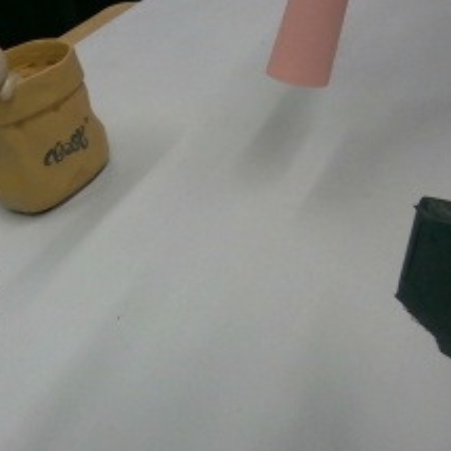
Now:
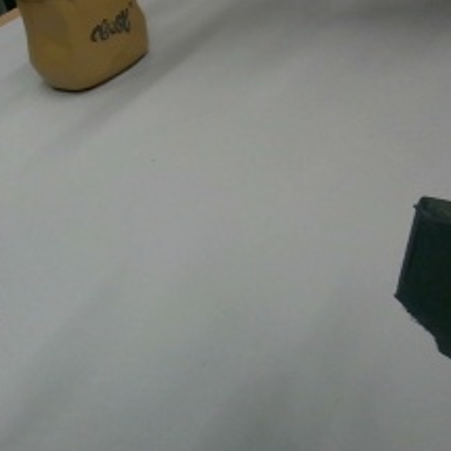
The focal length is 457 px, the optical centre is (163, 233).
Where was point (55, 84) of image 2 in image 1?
[13, 208]
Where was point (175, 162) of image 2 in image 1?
[144, 318]
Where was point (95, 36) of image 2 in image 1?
[49, 160]
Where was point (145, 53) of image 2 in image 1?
[107, 162]
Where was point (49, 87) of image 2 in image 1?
[5, 205]
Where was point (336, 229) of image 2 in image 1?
[333, 424]
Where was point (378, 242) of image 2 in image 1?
[383, 444]
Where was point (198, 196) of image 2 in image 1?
[172, 370]
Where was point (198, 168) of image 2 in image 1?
[170, 328]
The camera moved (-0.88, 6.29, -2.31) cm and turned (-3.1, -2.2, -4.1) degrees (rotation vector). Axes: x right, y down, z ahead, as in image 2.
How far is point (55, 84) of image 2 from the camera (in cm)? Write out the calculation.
Match in image 1: (13, 208)
Lens distortion: small
Corrected for the turn = (13, 208) rotated by (3.1, 2.2, 4.1) degrees = (35, 174)
Disparity in y = 174 - 84 = 90 px
Pixels from centre = 174 - 233 = -59 px
Depth = (focal length * move down - pixels from centre * move ahead) / disparity = (457 * 6.29 - (-59) * (-2.31)) / 90 = (2874.53 - 136.29) / 90 = 2738.24 / 90 = 30.4 cm
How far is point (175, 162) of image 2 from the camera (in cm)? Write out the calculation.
Match in image 1: (144, 318)
Lens distortion: small
Corrected for the turn = (144, 318) rotated by (3.1, 2.2, 4.1) degrees = (157, 292)
Disparity in y = 292 - 162 = 130 px
Pixels from centre = 292 - 233 = 59 px
Depth = (focal length * move down - pixels from centre * move ahead) / disparity = (457 * 6.29 - 59 * (-2.31)) / 130 = (2874.53 - (-136.29)) / 130 = 3010.82 / 130 = 23.2 cm
